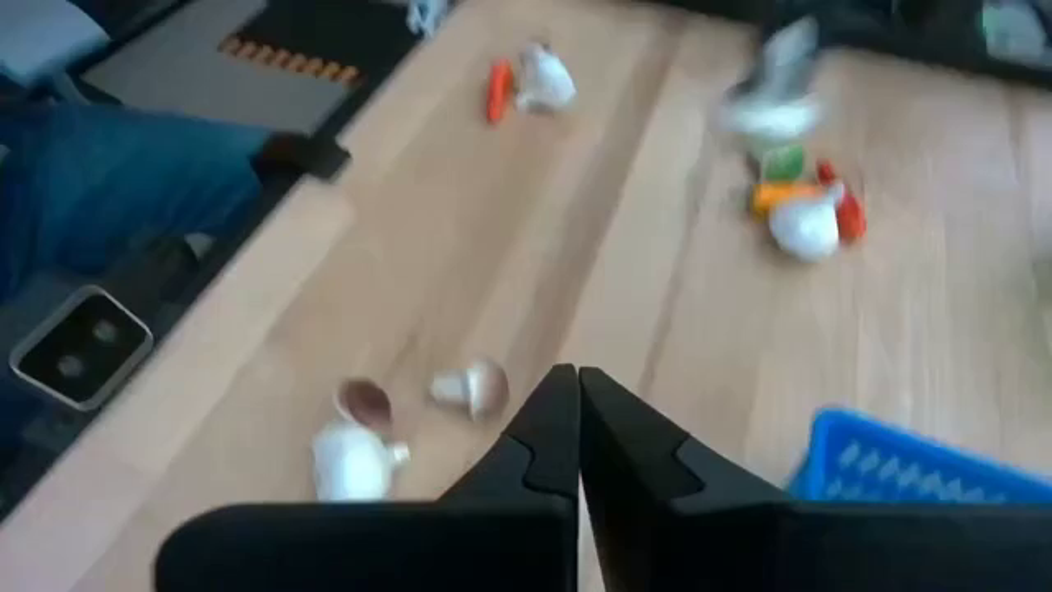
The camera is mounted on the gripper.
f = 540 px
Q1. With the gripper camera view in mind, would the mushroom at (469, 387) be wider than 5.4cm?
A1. nope

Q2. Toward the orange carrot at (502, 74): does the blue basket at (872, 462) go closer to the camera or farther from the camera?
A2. farther

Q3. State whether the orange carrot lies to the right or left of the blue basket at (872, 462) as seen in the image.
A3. left

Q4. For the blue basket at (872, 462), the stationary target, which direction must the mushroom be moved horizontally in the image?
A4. right

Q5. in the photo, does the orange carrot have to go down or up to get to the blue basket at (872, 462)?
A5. down

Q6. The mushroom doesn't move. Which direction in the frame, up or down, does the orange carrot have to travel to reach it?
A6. down

